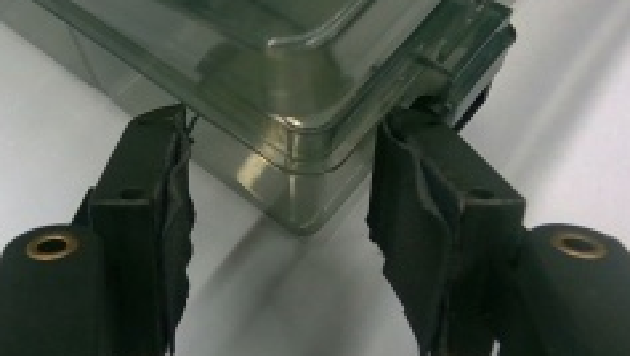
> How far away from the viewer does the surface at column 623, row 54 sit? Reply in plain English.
The camera is 14.9 cm from the surface at column 623, row 54.
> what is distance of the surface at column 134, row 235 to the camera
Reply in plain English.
About 7.3 cm from the camera.
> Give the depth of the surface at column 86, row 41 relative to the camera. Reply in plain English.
The depth is 10.8 cm.
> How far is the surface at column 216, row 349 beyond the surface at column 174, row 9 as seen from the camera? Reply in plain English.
Depth difference is 2.5 cm.
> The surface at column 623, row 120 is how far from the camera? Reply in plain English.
13.9 cm or so.
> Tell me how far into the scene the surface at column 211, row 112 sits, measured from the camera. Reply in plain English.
That's 8.8 cm.
